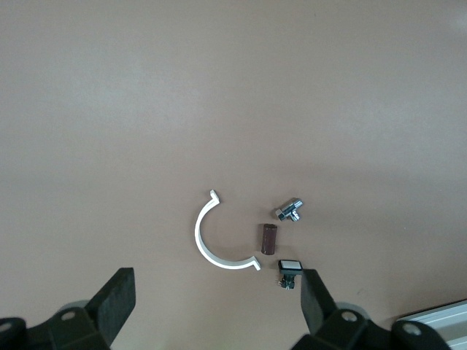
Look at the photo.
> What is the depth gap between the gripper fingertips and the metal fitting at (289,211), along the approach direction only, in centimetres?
42.3 cm
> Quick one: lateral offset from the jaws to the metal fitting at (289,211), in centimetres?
right: 12.1 cm
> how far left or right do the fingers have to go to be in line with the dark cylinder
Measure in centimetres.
right: 8.2 cm
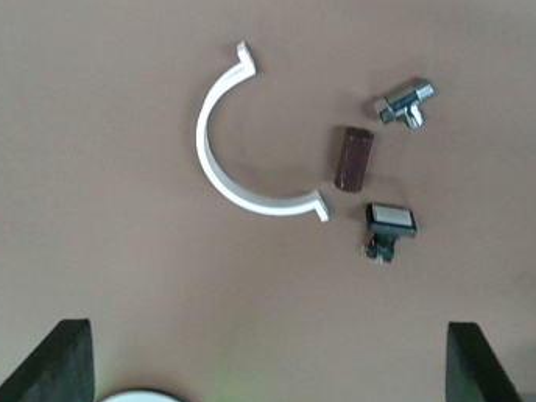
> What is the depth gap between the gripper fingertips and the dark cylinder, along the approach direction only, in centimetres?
43.3 cm
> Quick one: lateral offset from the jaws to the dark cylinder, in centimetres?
right: 5.7 cm
